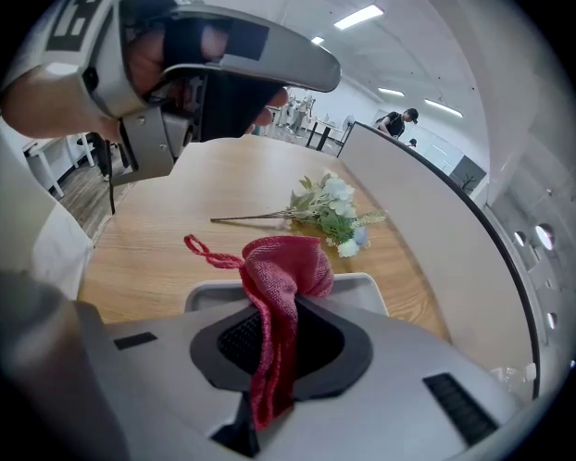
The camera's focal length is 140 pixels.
The camera sees the red knitted cloth at (283, 273) at a depth of 99 millimetres.
Looking through the camera, pixel (344, 128) is about 4271 millimetres away.
The estimated depth of pixel (266, 246) from the camera is 101 millimetres.
The range from the camera to pixel (218, 143) is 464 millimetres.
The depth of pixel (319, 235) is 308 millimetres.
By my estimate, pixel (337, 203) is 269 millimetres from the camera.
